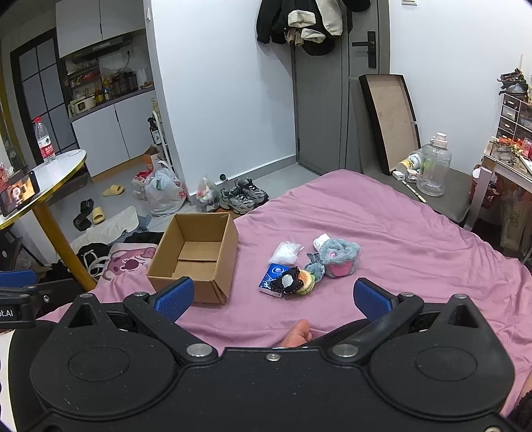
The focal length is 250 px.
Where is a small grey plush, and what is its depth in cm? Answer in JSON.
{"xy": [315, 263], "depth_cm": 51.4}
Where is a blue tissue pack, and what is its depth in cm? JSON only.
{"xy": [273, 276], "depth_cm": 51.8}
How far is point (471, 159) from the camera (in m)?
0.831
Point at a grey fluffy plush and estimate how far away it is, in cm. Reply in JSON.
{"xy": [341, 258], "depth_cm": 48.2}
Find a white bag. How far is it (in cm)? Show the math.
Location: (284, 253)
Opposite edges: (284, 265), (287, 241)
Span in pixels = √((287 − 284)² + (265 − 241)²) = 24 px
True span ≈ 5.8 cm
Distance = focal length × true span / span in pixels = 250 × 5.8 / 24 = 60.4 cm
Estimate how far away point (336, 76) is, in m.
1.275
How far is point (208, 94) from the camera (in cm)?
131.1
